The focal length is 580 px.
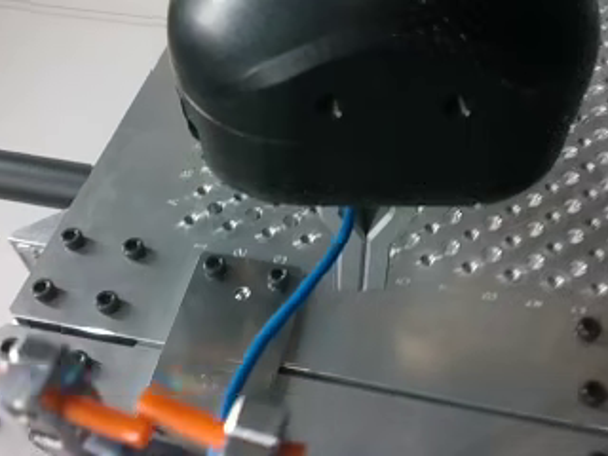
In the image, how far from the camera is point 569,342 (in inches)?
10.02

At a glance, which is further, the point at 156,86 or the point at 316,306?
the point at 156,86

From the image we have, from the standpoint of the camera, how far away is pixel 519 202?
0.304 metres

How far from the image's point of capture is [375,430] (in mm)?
232

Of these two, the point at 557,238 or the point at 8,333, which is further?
the point at 557,238

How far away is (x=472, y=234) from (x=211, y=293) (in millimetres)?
133

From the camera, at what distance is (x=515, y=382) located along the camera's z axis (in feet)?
0.800

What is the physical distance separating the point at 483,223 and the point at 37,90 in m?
1.383

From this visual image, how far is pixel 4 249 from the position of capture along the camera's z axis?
3.799 ft

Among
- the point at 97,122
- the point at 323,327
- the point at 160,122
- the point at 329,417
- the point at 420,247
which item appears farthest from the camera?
the point at 97,122

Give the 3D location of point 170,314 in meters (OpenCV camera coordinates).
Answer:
(-0.061, 0.039, 0.264)

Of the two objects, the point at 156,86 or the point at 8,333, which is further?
the point at 156,86

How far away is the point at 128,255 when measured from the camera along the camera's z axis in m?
0.281

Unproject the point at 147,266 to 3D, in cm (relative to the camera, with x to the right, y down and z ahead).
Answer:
(-7.6, 1.9, 28.1)

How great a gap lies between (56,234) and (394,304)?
0.560 feet

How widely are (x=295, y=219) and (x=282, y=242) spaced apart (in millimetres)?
16

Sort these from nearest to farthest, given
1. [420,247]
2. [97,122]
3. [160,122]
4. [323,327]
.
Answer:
[323,327], [420,247], [160,122], [97,122]

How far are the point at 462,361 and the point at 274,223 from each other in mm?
114

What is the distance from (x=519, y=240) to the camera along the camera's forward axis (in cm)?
28.8

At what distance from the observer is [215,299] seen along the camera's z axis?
26.4 cm

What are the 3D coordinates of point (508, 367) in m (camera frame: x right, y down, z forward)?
(0.088, 0.060, 0.248)

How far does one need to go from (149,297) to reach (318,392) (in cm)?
9.1

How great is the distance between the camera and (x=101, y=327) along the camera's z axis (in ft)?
0.854
